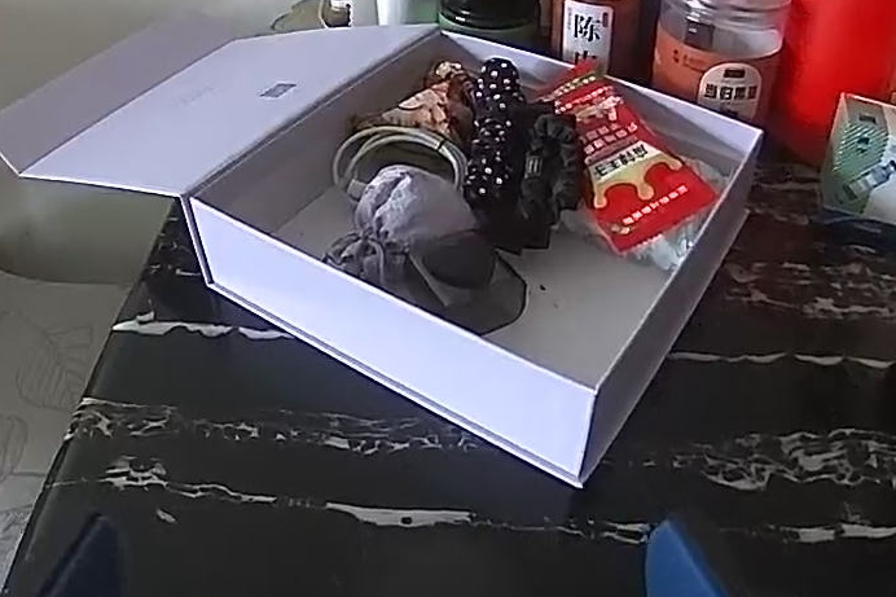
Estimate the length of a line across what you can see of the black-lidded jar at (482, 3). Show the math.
Real size ≈ 7.0 cm
Endpoints: (441, 2), (541, 5)
Size in the image = √((541 - 441)² + (5 - 2)²) = 100 px
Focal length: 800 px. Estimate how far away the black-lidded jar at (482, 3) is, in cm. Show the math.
Depth = focal length · real size / size in the image = 800 · 7.0 / 100 = 56.0 cm
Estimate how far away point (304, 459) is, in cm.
34.8
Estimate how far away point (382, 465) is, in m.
0.343
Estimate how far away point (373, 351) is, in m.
0.366
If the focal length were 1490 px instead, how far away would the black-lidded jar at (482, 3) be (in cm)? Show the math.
Depth = focal length · real size / size in the image = 1490 · 7.0 / 100 = 104.3 cm
